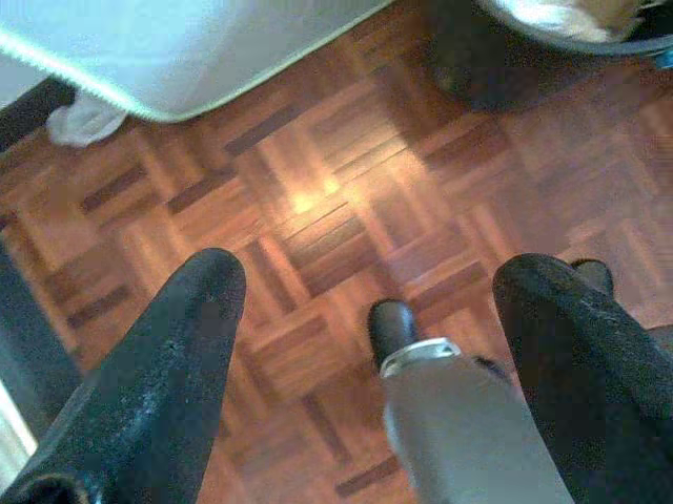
<question>So how far away from us is pixel x=187, y=326 in this picture?
(A) 5.5 in (B) 1.3 in (C) 2.7 in</question>
<answer>(C)</answer>
<question>Is distance camera to pixel x=75, y=210 smaller than 15 in?
(A) No (B) Yes</question>
<answer>(A)</answer>
<question>Kindly provide the distance between pixel x=75, y=210 and pixel x=255, y=201.
(A) 23.8 in (B) 16.5 in (C) 11.4 in</question>
<answer>(C)</answer>
<question>Taking 20 in as the threshold, is pixel x=259, y=84 beyond it from the camera?
(A) No (B) Yes</question>
<answer>(B)</answer>
<question>Give me the range from the camera to pixel x=255, y=201.
(A) 43.8 in (B) 25.6 in</question>
<answer>(B)</answer>
<question>What's the length of the vector from pixel x=128, y=270 to pixel x=101, y=347?
(A) 5.2 in (B) 1.4 in (C) 2.7 in (D) 0.7 in</question>
<answer>(A)</answer>
<question>Let me know the depth of pixel x=101, y=347.
(A) 15.0 in (B) 47.2 in (C) 83.8 in (D) 26.6 in</question>
<answer>(D)</answer>
